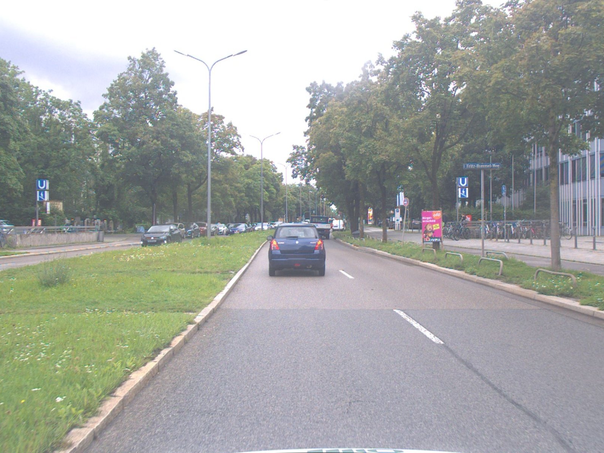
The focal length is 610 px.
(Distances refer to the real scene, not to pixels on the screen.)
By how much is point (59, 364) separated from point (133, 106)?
61.4 meters

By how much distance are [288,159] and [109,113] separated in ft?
59.7

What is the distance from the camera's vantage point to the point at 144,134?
5806 centimetres

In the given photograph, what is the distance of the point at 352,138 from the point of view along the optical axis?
34.2 m

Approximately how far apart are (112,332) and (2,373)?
64.4 inches

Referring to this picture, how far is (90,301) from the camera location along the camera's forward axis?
11.1m

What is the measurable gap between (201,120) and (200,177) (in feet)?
25.7

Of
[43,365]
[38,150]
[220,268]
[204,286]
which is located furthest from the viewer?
[38,150]

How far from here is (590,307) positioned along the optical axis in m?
10.5

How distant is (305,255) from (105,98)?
168ft

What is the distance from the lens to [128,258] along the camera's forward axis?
22.5m

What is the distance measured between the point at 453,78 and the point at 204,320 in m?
9.22

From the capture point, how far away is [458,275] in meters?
17.6

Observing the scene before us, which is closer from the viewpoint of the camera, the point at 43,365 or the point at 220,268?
the point at 43,365

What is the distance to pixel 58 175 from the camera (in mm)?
57370

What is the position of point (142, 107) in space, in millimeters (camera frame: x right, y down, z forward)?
(-16024, -11428, 61702)

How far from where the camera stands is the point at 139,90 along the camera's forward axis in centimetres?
6043

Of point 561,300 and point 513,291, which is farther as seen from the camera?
point 513,291

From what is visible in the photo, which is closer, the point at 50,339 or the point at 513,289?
the point at 50,339

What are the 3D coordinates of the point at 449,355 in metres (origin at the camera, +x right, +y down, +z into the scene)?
(1.73, 1.45, 7.13)

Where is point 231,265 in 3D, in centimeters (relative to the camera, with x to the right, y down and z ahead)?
(-235, 123, 2060)

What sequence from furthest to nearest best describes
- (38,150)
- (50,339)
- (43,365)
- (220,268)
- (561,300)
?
(38,150) → (220,268) → (561,300) → (50,339) → (43,365)

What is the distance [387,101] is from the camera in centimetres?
2678
